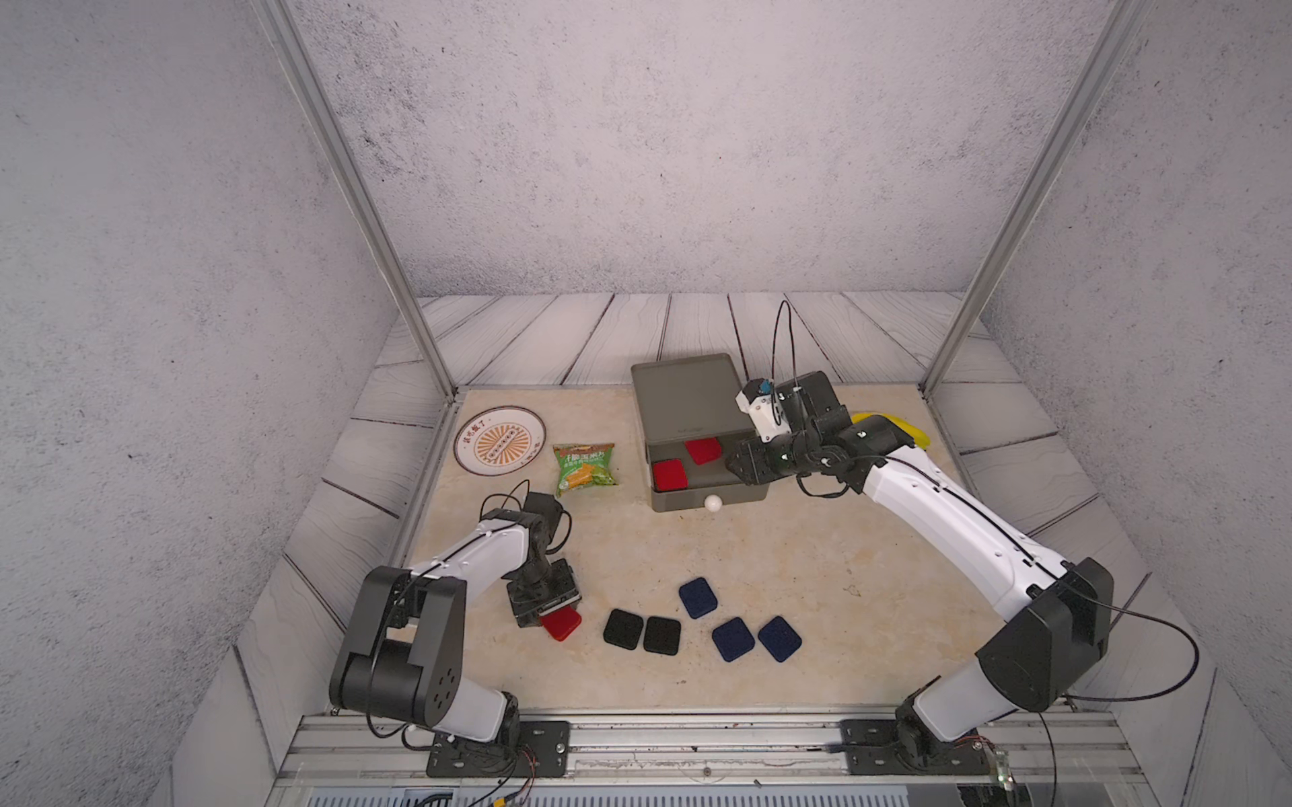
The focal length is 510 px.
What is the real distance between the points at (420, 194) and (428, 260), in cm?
13.6
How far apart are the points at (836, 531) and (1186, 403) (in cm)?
52.7
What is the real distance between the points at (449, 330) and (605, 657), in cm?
77.6
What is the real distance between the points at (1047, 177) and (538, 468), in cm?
107.6
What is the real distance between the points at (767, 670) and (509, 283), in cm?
88.4
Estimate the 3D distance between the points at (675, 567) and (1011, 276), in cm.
85.9
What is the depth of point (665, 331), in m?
1.156
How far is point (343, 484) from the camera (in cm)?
86.2
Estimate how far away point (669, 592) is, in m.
0.906
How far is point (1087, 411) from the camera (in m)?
0.814
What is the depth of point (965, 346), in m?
1.144
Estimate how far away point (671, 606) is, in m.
0.891
